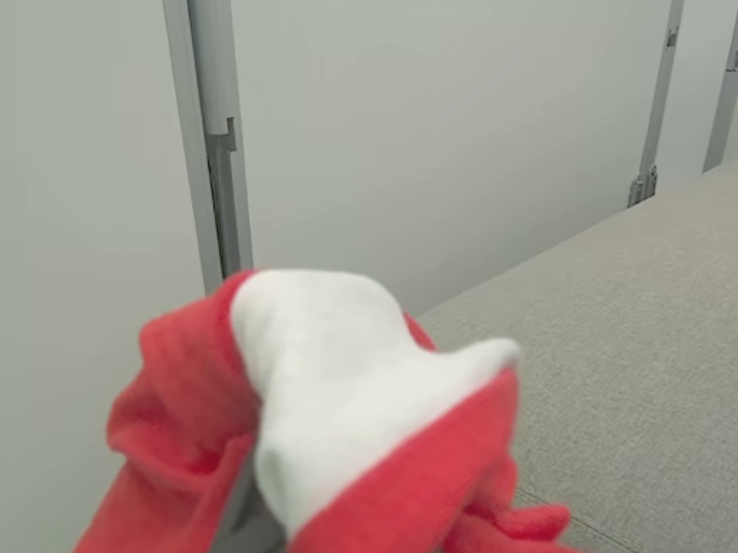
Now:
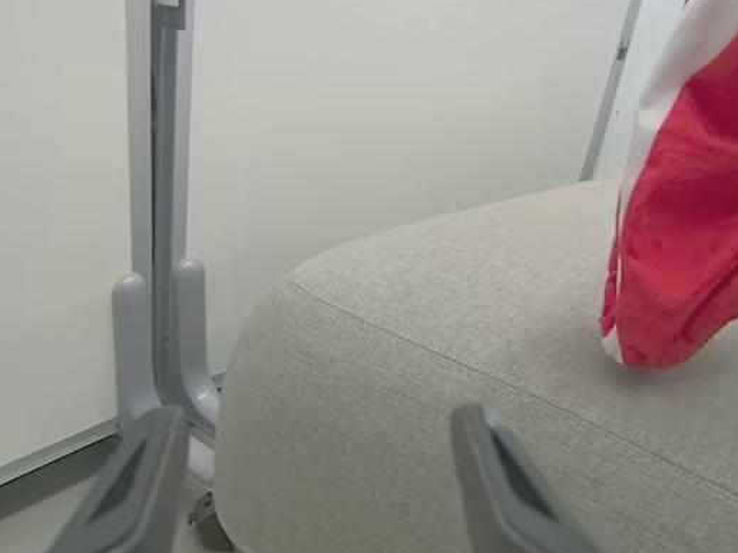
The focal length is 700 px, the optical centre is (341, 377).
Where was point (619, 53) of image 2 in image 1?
[669, 41]
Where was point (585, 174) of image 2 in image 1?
[642, 174]
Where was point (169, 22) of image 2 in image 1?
[222, 146]
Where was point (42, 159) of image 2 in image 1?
[131, 290]
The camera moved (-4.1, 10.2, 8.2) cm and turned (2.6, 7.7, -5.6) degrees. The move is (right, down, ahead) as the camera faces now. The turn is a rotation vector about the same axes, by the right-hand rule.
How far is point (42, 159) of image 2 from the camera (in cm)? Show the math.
Match in image 1: (131, 290)
Lens distortion: small
Without the rotation = (131, 290) rotated by (-2.6, -7.7, 5.6) degrees = (34, 293)
Shift in y = 293 - 159 = 134 px
Pixels from centre = 293 - 377 = -84 px
Depth = (focal length · move down - pixels from centre · move ahead) / shift = (700 · 10.2 - (-84) · 8.2) / 134 = (7140 - (-688.8)) / 134 = 7828.8 / 134 = 58.4 cm
